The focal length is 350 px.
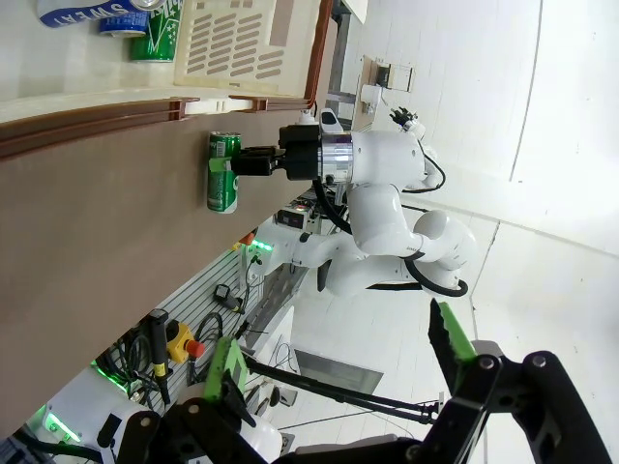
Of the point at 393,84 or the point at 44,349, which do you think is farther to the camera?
the point at 393,84

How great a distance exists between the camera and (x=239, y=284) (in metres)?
1.178

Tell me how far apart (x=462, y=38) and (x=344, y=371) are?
4.137 metres

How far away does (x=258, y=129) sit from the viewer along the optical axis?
0.718 meters

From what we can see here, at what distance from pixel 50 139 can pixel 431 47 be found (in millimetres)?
4547

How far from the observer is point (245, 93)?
0.395 meters

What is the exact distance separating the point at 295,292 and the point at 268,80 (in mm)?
4494

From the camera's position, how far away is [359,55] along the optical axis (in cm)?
401.3

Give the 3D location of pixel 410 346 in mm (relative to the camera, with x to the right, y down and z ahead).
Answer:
(1218, 1319, 3990)

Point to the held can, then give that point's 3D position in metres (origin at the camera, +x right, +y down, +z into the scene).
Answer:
(221, 175), at (-0.139, -0.098, 0.540)

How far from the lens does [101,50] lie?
0.939 ft

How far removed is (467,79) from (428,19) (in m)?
0.892

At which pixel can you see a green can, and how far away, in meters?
[156, 30], 0.307 meters

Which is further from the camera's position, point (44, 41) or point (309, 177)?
point (309, 177)

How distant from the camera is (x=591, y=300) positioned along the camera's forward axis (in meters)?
4.052

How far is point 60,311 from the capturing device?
1.084ft

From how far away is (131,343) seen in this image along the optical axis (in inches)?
24.83

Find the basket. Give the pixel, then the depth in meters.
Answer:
(232, 38), 0.382 meters

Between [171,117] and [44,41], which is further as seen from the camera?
[44,41]

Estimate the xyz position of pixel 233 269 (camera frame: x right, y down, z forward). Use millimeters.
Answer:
(-246, 103, 1114)

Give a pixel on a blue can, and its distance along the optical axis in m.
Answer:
(83, 13), 0.193 m
